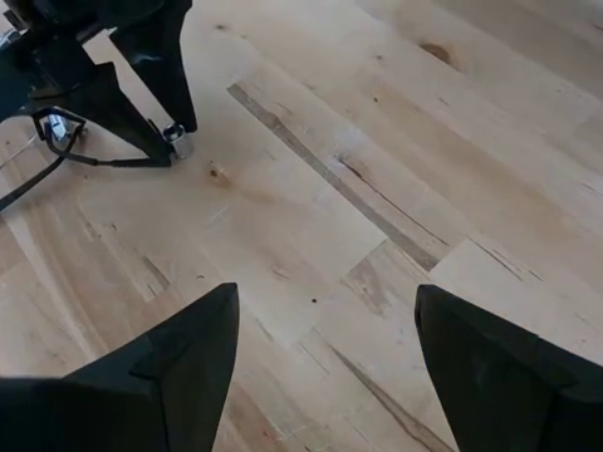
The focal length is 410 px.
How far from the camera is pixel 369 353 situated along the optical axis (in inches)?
8.52

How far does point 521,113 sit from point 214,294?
26.3 cm

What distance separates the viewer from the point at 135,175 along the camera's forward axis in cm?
27.7

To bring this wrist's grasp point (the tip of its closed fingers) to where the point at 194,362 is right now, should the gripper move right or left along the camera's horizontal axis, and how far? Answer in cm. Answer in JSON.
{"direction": "left", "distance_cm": 2.6}

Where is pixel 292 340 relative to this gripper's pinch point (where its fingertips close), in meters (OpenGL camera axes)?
(-0.013, -0.044, -0.113)

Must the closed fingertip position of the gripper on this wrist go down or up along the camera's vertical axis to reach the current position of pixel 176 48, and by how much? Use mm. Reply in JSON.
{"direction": "up", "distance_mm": 125}

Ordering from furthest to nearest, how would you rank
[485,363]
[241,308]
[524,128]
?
[524,128], [241,308], [485,363]

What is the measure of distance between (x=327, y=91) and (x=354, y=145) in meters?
0.052

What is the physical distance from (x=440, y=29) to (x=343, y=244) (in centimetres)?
19.4

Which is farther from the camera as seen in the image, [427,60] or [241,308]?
[427,60]

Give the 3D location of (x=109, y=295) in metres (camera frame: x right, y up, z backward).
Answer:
(-0.116, -0.042, -0.240)

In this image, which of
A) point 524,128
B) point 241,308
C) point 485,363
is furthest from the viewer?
point 524,128

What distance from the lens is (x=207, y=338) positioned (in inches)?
2.96

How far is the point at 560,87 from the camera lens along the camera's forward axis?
0.283m

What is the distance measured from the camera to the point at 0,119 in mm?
183

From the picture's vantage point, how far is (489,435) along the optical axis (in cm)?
7.5

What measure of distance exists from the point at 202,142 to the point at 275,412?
0.182m

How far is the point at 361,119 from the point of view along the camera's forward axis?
282 mm

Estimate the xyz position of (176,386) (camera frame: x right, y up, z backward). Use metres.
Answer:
(-0.019, -0.024, -0.060)

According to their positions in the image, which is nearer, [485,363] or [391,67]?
[485,363]

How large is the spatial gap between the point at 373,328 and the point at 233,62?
8.92 inches

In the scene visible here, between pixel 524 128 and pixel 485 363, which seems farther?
pixel 524 128

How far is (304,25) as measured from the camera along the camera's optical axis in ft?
1.070

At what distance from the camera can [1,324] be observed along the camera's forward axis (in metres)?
0.236

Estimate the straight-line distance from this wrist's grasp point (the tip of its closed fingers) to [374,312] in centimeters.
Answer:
12.4

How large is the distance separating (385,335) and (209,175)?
0.499ft

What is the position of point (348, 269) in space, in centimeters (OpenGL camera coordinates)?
(2.7, -2.5, -23.7)
